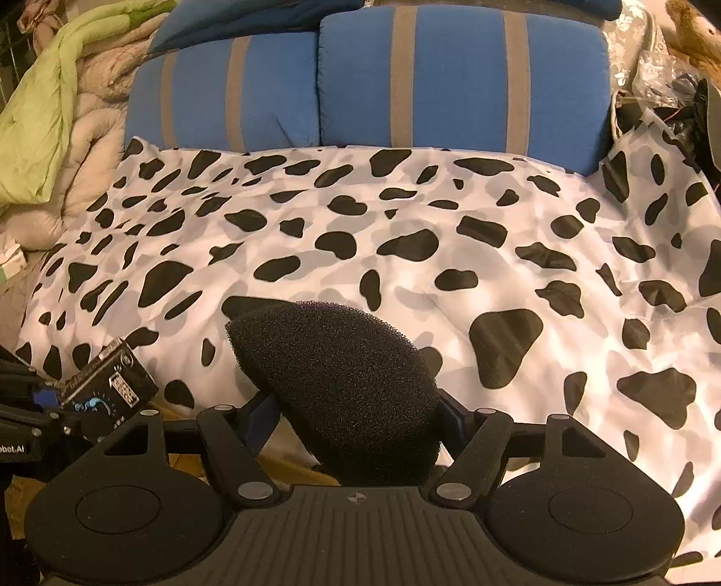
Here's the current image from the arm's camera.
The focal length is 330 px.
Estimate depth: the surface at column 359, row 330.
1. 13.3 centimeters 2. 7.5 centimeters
1

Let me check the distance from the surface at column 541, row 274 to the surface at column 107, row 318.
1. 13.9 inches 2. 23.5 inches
2

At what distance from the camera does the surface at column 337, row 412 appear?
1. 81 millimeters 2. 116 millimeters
2

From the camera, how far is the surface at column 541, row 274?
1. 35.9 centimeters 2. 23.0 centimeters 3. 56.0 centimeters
1

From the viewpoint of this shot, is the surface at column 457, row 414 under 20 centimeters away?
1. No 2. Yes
2

